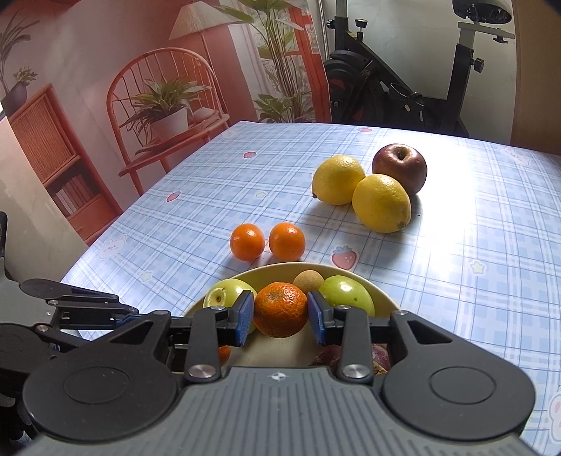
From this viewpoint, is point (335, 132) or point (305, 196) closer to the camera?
point (305, 196)

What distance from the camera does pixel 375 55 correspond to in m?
0.867

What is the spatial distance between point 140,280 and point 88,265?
16.0 cm

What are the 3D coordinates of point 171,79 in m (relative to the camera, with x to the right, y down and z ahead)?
(-0.368, -0.524, 0.737)

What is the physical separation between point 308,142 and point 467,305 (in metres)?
0.381

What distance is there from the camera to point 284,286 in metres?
0.136

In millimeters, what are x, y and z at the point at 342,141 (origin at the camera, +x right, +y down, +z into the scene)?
(111, -157, 430)

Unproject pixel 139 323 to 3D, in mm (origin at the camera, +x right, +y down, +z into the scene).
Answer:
(-48, 32, 78)

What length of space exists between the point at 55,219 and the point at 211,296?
921mm

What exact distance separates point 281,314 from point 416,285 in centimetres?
14.4

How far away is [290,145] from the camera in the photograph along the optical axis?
1.530 ft

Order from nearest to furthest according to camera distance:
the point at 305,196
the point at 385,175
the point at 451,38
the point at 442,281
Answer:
1. the point at 442,281
2. the point at 385,175
3. the point at 305,196
4. the point at 451,38

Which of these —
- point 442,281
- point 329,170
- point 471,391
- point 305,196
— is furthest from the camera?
point 305,196

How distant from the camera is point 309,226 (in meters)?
0.295

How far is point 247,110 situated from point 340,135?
0.631 meters

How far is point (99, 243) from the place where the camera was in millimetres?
398

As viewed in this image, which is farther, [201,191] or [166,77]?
[166,77]

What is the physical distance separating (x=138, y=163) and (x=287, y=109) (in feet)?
2.098

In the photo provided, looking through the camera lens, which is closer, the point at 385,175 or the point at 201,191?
the point at 385,175

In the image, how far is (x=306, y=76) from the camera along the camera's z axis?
992 millimetres

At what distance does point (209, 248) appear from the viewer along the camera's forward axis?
31.1 cm

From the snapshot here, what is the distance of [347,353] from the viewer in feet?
0.211

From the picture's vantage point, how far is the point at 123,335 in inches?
2.68
